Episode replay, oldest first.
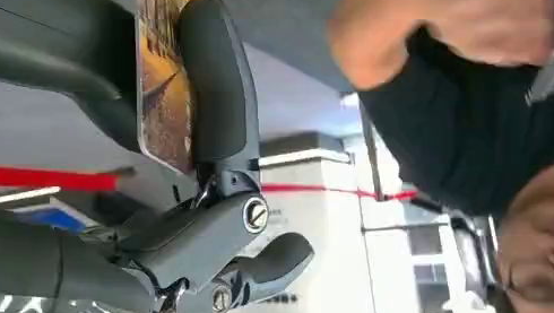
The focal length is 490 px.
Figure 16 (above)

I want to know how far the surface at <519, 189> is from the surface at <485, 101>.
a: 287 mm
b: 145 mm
b
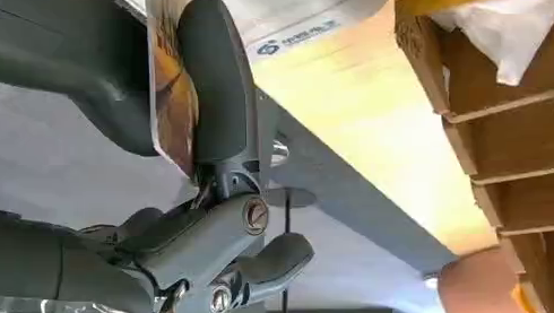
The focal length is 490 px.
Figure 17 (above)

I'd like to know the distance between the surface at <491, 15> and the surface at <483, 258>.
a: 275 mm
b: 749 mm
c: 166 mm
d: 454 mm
d
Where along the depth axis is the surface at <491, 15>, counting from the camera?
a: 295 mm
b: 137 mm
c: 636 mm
b
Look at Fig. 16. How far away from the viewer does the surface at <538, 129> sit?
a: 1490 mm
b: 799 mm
b
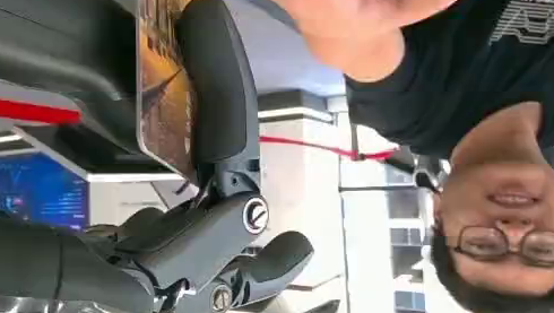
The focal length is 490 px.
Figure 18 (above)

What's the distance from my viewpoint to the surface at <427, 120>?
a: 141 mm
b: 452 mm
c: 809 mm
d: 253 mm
c
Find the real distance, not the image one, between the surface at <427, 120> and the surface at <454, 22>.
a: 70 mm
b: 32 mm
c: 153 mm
c
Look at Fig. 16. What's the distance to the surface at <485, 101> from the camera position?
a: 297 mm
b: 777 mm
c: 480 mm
b
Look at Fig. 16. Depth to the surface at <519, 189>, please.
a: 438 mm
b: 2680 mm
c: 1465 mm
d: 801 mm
d
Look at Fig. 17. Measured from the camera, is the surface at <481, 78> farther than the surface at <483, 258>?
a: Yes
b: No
b
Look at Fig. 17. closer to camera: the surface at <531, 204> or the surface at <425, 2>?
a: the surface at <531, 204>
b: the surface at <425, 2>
b
